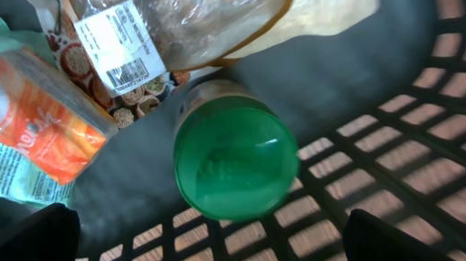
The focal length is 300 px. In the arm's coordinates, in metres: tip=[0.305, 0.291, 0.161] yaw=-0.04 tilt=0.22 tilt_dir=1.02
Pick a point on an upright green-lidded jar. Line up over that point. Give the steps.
Upright green-lidded jar: at (233, 162)
Where the gripper would land: (194, 154)
Gap right in the image ≈ 0.020 m
Gap up in the image ≈ -0.004 m
Image right, in the arm's axes = (cos(yaw), sin(yaw)) = (cos(-0.04), sin(-0.04)) = (0.999, -0.040)
Image up, in the arm's axes = (-sin(yaw), cos(yaw)) = (0.040, 0.999)
Move = gap right · image right + gap up · image up = 0.020 · (0.999, -0.040) + (-0.004) · (0.040, 0.999) = (0.020, -0.005) m
Target = tip + move = (0.305, 0.291) + (0.020, -0.005) = (0.325, 0.286) m
Length of the move = √(0.020² + (-0.005)²) = 0.021 m
Lined up to begin with (within 0.02 m)? 0.021 ≥ 0.02, so no
